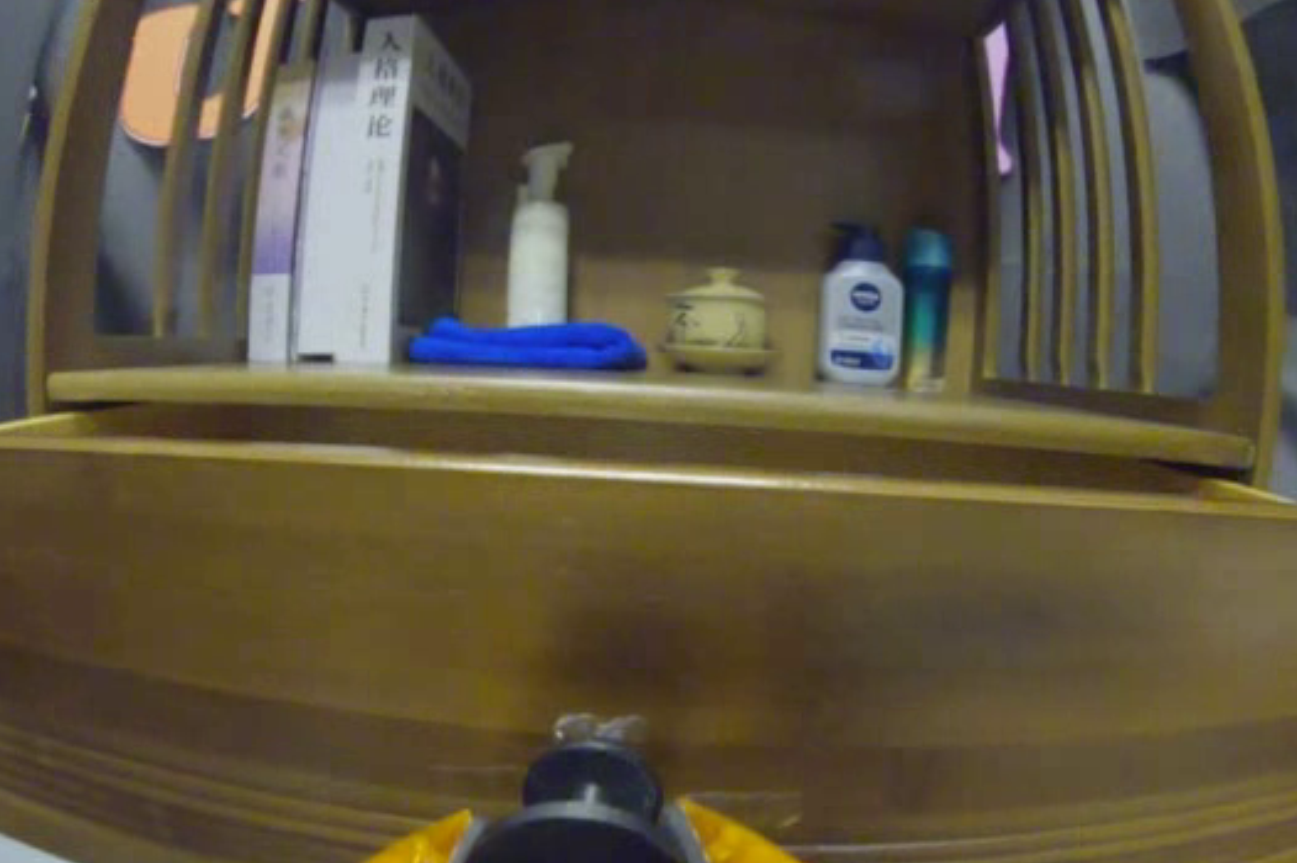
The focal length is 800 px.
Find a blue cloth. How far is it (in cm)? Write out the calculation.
Pixel: (538, 346)
Edge pixels: (413, 341), (642, 348)
Apparent span = √((642 − 413)² + (348 − 341)²) = 229 px
Real span ≈ 14.0 cm
Distance from the camera = focal length × real span ÷ apparent span = 800 × 14.0 ÷ 229 = 48.9 cm
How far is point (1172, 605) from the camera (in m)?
0.131
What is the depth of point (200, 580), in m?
0.145
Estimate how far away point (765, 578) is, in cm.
13.6
